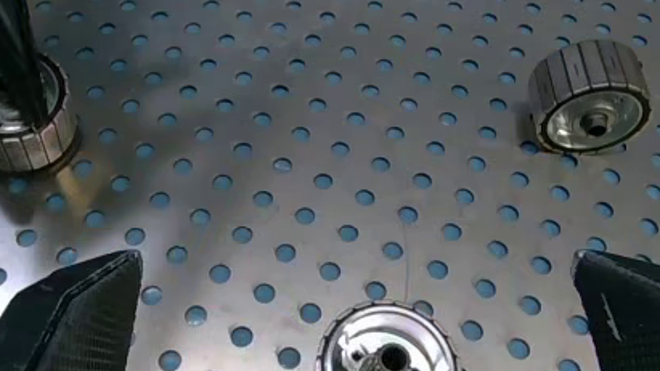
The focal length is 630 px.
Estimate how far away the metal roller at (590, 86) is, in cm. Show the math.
True size: about 3.9 cm
Edges: (590, 40), (590, 151)
Size in the image = 151 - 40 = 111 px
Distance from the camera = focal length * true size / size in the image = 630 * 3.9 / 111 = 22.1 cm
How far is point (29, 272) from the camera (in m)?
0.195
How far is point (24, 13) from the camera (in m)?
0.186
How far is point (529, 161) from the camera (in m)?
0.230
